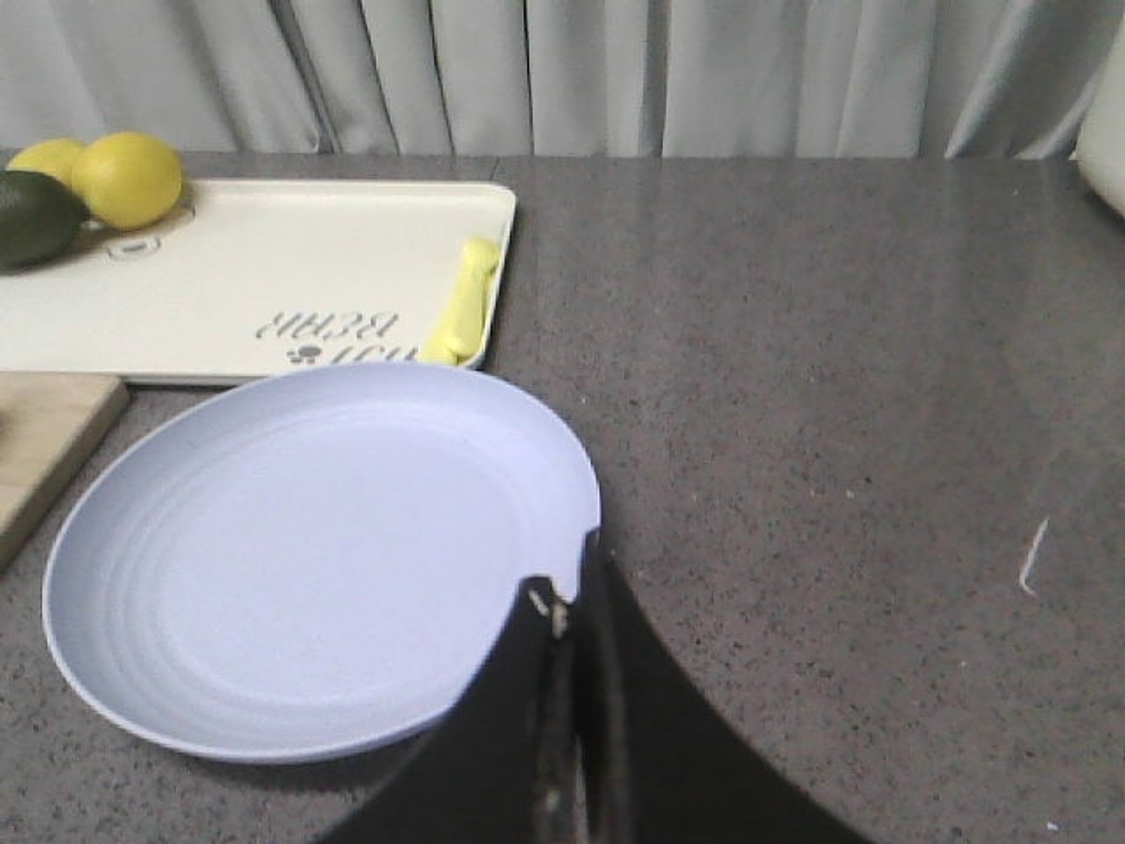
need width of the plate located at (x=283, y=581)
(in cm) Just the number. 21.9
